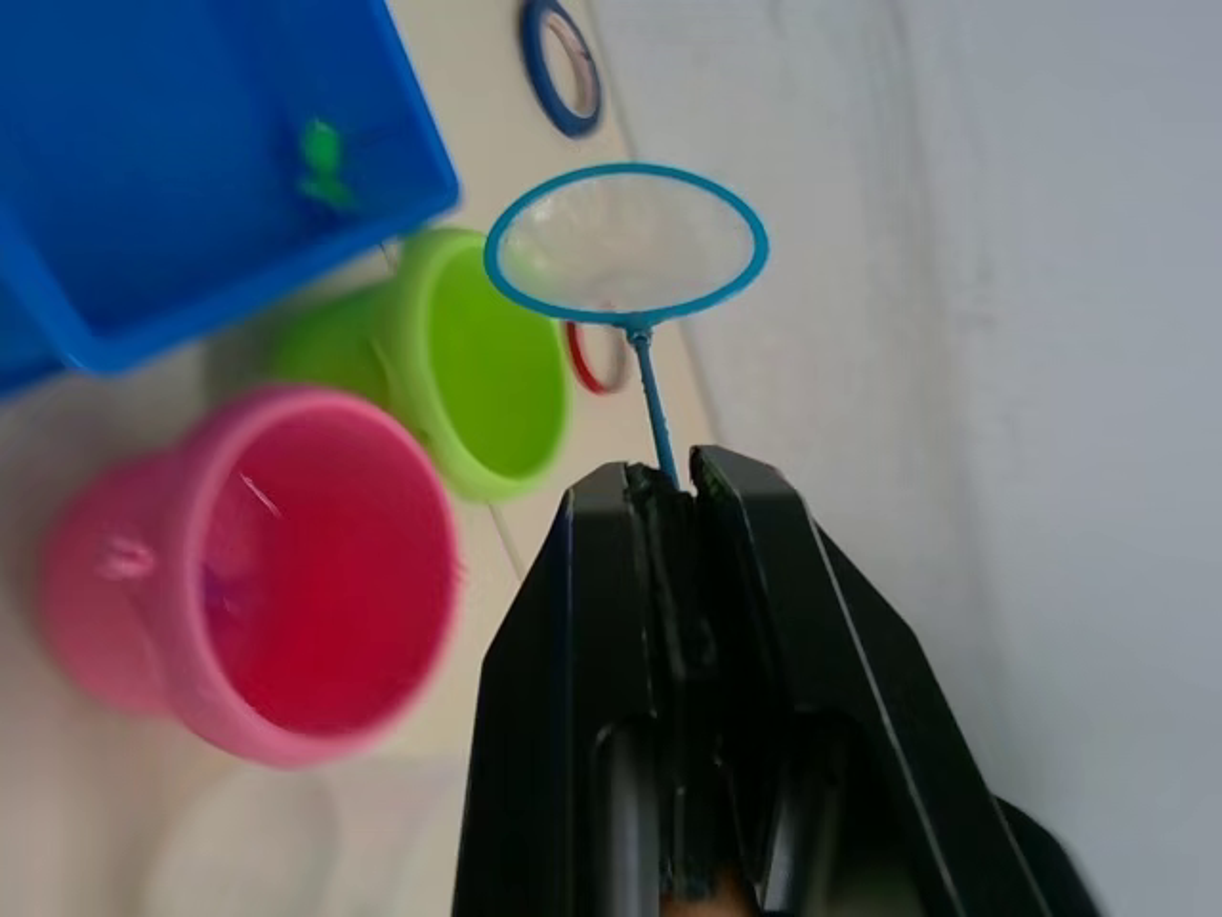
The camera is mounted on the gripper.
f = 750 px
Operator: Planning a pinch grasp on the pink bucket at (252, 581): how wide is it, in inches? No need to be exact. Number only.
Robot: 5
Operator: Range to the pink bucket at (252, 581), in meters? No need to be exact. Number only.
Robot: 0.26
